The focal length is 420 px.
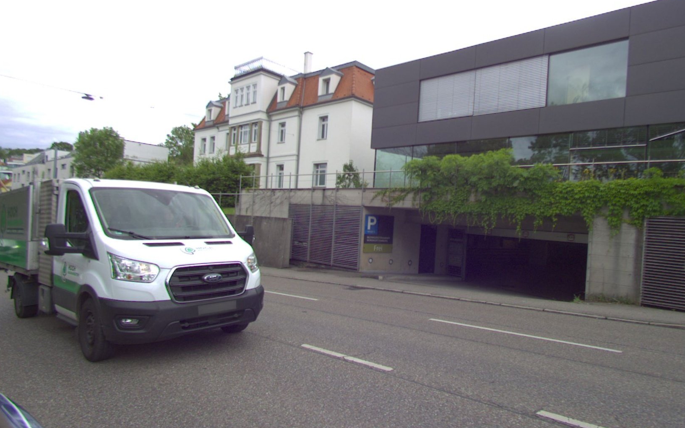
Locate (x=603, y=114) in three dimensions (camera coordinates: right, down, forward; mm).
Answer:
(9684, -3574, 15108)

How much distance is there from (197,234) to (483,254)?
23788mm

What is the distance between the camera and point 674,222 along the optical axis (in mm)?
9630

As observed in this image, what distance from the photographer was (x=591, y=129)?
51.0 ft

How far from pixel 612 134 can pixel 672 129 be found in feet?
5.95

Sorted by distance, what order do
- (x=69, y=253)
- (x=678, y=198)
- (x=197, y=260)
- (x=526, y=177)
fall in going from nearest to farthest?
(x=69, y=253)
(x=197, y=260)
(x=678, y=198)
(x=526, y=177)

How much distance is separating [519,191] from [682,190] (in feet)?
12.6

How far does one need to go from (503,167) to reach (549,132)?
5.62m

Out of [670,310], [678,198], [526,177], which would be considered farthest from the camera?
[526,177]

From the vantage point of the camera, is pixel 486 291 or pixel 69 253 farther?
pixel 486 291

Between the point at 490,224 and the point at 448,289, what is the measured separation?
3.13 meters

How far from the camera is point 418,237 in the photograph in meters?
18.7

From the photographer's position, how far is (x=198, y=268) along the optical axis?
20.4 ft

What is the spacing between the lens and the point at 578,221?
10974mm

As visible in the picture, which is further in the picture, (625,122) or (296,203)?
(296,203)

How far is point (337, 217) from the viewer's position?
17.5 metres

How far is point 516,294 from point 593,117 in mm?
7125

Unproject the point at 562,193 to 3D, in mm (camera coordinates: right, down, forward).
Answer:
(6090, -560, 11299)

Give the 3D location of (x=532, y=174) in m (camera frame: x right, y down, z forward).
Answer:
(5.45, -1.09, 11.76)

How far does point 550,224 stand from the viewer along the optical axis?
540 inches

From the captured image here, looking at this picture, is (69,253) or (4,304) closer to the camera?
(69,253)

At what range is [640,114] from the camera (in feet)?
46.8

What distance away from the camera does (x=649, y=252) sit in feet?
32.7
